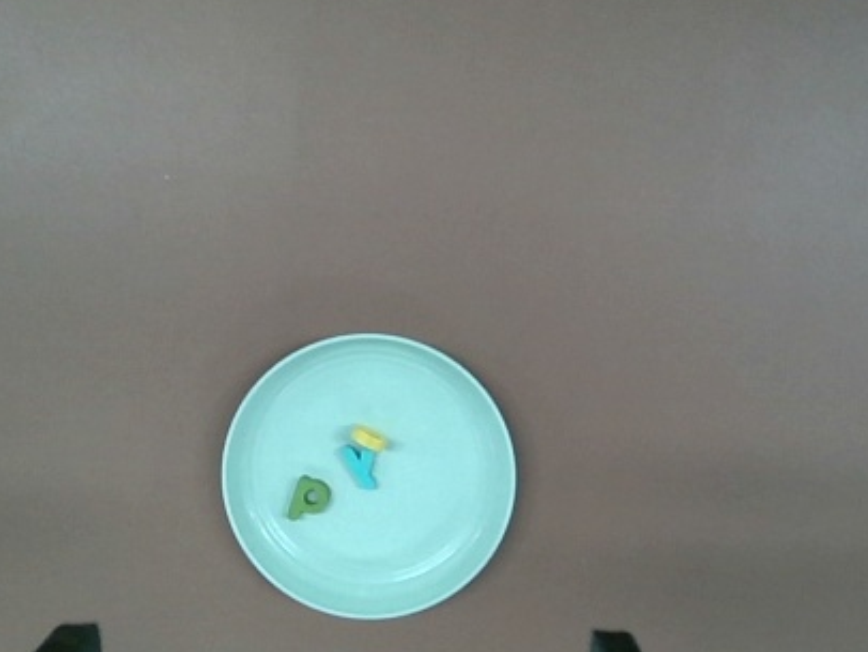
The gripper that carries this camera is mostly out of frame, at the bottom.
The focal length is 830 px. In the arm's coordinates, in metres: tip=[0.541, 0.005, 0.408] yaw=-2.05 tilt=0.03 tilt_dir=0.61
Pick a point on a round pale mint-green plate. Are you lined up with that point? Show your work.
Round pale mint-green plate: at (394, 548)
Spot straight below the gripper: (403, 376)
Error right in the picture ≈ -0.008 m
Error up in the picture ≈ -0.124 m
Picture right, in the arm's axes = (cos(yaw), sin(yaw)) = (cos(-2.05), sin(-2.05)) = (-0.461, -0.887)
Picture up, in the arm's axes = (-sin(yaw), cos(yaw)) = (0.887, -0.461)
Move = error right × picture right + error up × picture up = -0.008 × (-0.461, -0.887) + (-0.124) × (0.887, -0.461) = (-0.106, 0.064) m
New position = tip + move = (0.541, 0.005) + (-0.106, 0.064) = (0.435, 0.069) m
Distance to move = √((-0.106)² + 0.064²) = 0.124 m
Lined up (within 0.02 m)? 0.124 ≥ 0.02, so no
